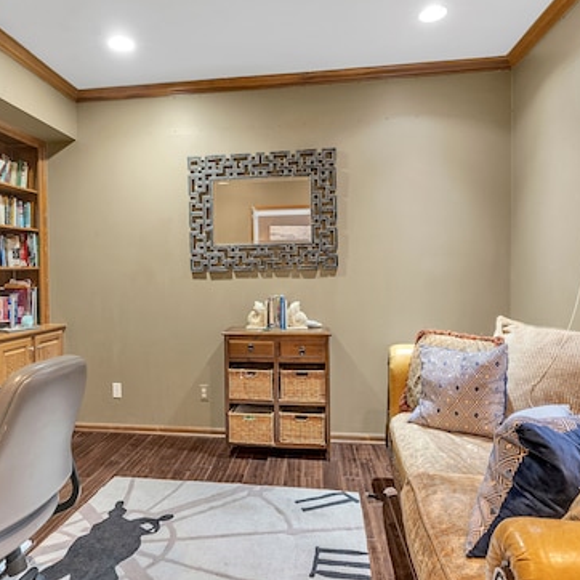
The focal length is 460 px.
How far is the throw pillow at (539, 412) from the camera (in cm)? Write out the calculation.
Endpoints: (507, 417), (573, 412)
Physical span ≈ 20.3 cm
Apparent span = √((573 - 507)² + (417 - 412)²) = 66 px
Distance = focal length · physical span / apparent span = 460 · 20.3 / 66 = 141.5 cm
